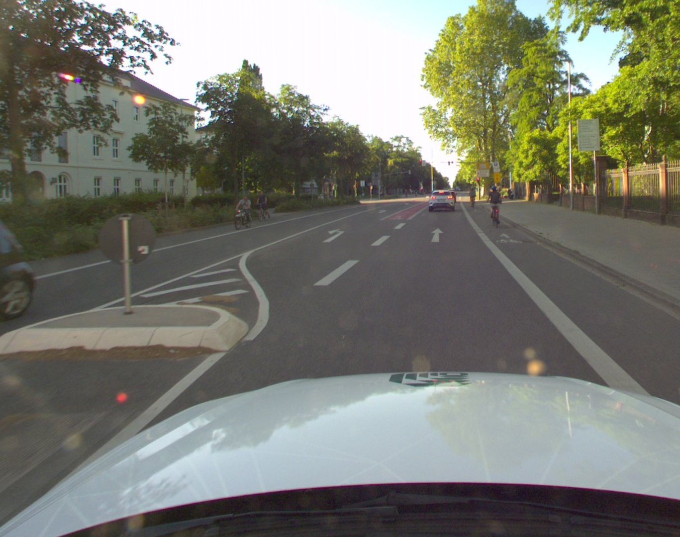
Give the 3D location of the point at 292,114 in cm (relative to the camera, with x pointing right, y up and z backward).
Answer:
(-425, 1406, -4435)

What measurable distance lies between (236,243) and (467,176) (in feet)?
191

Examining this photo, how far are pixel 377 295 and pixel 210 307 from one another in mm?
2332

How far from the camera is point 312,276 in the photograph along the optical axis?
360 inches

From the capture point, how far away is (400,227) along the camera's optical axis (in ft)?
65.6

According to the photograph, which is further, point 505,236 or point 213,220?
point 213,220

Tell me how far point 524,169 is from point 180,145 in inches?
1151

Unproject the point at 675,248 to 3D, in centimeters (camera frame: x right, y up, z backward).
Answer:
(729, 34, -950)

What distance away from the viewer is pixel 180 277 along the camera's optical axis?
9.69 metres

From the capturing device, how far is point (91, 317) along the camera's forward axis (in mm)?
5955

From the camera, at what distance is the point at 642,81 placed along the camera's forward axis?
14.6 meters

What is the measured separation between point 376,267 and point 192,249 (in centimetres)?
693

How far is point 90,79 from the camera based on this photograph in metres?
15.2

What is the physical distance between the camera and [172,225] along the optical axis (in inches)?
948

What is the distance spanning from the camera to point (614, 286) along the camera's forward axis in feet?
23.5

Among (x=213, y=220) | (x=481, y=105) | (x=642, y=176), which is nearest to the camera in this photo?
(x=642, y=176)

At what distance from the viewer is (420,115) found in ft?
220

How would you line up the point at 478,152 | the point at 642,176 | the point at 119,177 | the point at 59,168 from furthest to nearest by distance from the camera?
the point at 478,152 → the point at 119,177 → the point at 59,168 → the point at 642,176

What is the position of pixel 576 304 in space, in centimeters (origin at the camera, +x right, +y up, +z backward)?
(318, -50, -620)

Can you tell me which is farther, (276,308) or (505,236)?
(505,236)

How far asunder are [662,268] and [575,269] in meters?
1.54

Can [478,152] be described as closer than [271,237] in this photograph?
No

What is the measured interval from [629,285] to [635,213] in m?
12.0
